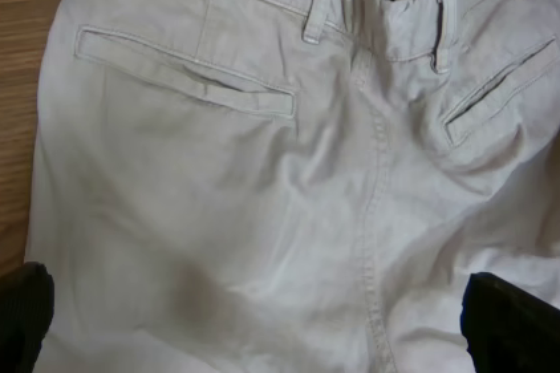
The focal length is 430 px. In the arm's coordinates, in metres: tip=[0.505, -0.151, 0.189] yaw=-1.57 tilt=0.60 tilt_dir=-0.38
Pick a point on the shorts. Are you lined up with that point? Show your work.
Shorts: pixel (360, 118)
Spot straight below the gripper: (187, 213)
Gap right in the image ≈ 0.118 m
Gap up in the image ≈ 0.065 m
Image right, in the arm's axes = (cos(yaw), sin(yaw)) = (cos(-1.57), sin(-1.57)) = (0.001, -1.000)
Image up, in the arm's axes = (-sin(yaw), cos(yaw)) = (1.000, 0.001)
Move = gap right · image right + gap up · image up = 0.118 · (0.001, -1.000) + 0.065 · (1.000, 0.001) = (0.065, -0.118) m
New position = tip + move = (0.505, -0.151) + (0.065, -0.118) = (0.570, -0.269) m
Distance to move = √(0.065² + (-0.118)²) = 0.135 m
Lined up (within 0.02 m)? 0.135 ≥ 0.02, so no
